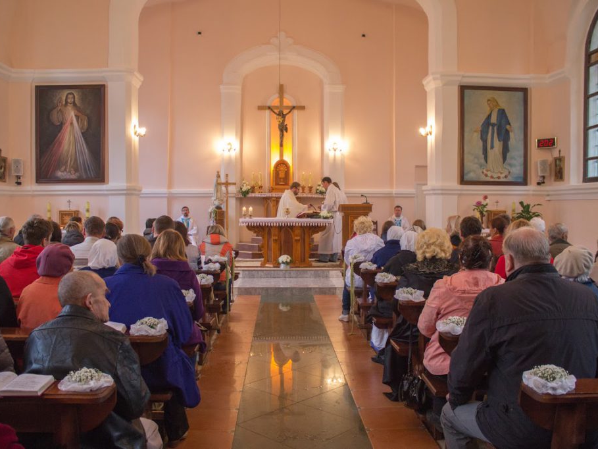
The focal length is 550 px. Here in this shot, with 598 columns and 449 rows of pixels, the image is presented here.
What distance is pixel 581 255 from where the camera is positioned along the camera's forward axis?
11.9ft

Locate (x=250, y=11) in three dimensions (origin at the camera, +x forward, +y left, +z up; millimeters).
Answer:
(15077, 1318, 5830)

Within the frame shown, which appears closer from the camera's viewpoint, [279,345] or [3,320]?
[3,320]

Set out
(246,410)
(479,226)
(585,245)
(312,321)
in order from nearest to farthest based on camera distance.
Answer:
(246,410) < (479,226) < (312,321) < (585,245)

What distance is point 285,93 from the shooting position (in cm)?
1623

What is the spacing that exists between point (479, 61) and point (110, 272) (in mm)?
8481

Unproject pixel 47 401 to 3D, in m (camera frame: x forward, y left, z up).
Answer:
(2.09, 0.96, -0.68)

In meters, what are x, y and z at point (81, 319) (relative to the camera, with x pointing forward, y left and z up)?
(2.46, 0.98, -0.43)

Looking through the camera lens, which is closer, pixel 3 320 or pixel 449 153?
pixel 3 320

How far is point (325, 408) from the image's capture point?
14.4 ft

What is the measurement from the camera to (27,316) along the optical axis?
3.51 m

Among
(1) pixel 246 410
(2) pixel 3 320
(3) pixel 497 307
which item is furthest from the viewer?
(1) pixel 246 410

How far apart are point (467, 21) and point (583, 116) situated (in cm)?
278

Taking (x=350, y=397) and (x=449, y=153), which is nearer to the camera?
(x=350, y=397)

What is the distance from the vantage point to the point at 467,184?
10.6 meters

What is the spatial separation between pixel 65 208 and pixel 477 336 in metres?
9.37

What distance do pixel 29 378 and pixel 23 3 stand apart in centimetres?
1007

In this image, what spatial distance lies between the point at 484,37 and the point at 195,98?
25.5ft

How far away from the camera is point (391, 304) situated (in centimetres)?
539

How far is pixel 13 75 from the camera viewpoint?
993cm

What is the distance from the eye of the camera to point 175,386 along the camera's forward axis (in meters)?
3.46

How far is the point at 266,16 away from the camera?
49.5 feet

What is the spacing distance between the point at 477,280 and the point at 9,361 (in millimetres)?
2665
